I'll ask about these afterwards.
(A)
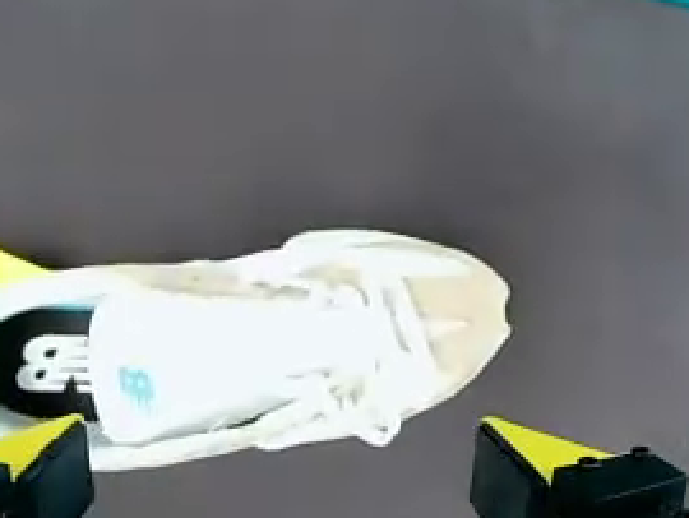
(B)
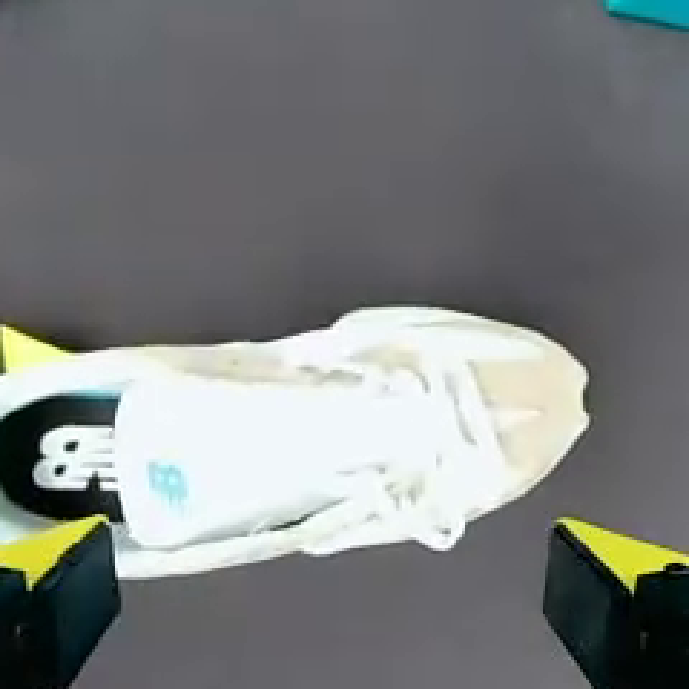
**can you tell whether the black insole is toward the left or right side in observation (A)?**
left

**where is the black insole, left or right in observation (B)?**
left

